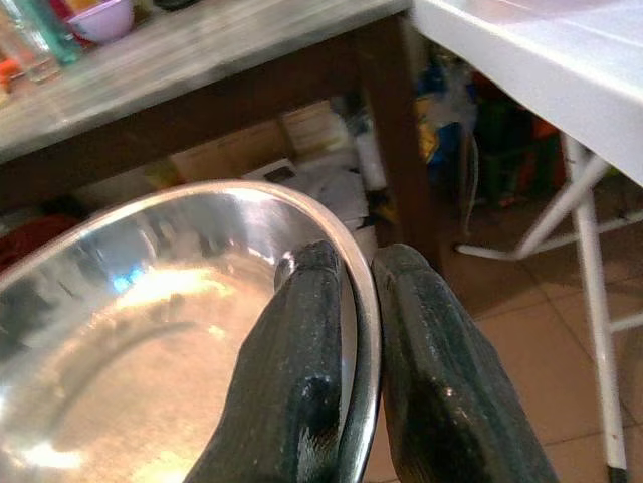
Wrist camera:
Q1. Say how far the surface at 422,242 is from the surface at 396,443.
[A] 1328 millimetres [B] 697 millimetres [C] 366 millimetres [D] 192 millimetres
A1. [B] 697 millimetres

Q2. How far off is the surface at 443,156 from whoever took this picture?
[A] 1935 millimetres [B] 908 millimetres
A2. [B] 908 millimetres

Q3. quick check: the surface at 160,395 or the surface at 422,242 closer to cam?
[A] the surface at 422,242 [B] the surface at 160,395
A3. [B] the surface at 160,395

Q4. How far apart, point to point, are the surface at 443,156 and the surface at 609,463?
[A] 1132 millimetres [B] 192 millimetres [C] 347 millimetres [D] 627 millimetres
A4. [D] 627 millimetres

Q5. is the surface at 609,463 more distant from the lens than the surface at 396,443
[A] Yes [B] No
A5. [A] Yes

